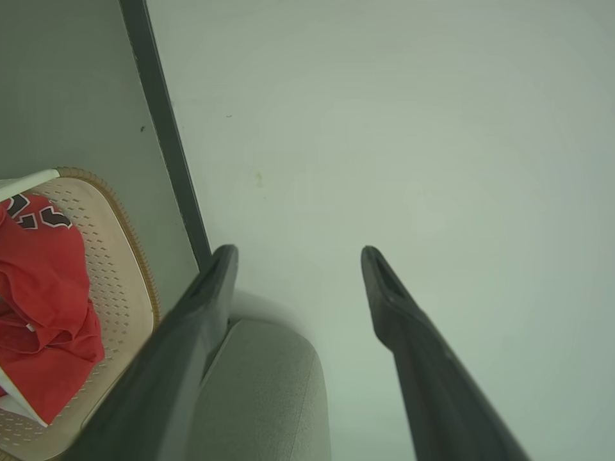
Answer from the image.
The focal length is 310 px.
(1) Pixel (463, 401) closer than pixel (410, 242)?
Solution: Yes.
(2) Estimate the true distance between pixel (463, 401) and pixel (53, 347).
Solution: 42.2cm.
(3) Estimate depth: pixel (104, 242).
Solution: 39.8cm.
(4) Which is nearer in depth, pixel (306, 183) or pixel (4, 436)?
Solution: Pixel (4, 436).
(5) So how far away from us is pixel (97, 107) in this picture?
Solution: 49.3cm.
